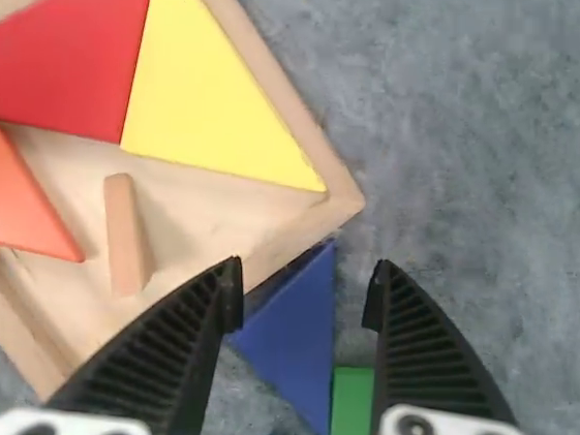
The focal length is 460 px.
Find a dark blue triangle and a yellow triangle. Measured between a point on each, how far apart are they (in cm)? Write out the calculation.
Dark blue triangle: pixel (284, 339), depth ≈ 15.6 cm
Yellow triangle: pixel (200, 112), depth ≈ 15.2 cm
Difference across the image ≈ 8.0 cm
Depth difference = 15.6 - 15.2 = 0.4 cm
Straight-line distance = √(difference across the image² + depth difference²) = √(8.0² + 0.4²) = 8.0 cm
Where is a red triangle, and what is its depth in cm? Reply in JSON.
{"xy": [53, 67], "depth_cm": 14.4}
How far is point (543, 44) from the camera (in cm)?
18.4
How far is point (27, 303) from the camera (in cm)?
14.8
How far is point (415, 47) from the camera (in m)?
0.17
